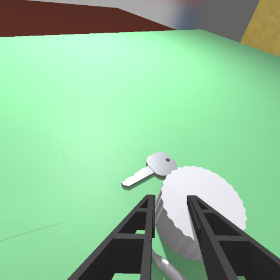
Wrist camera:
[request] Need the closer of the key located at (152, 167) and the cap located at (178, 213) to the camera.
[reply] cap
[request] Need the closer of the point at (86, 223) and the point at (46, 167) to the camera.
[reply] point at (86, 223)
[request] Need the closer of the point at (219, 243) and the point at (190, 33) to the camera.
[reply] point at (219, 243)
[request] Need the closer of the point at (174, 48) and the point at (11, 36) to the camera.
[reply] point at (174, 48)
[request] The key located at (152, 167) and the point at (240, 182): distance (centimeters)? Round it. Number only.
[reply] 9
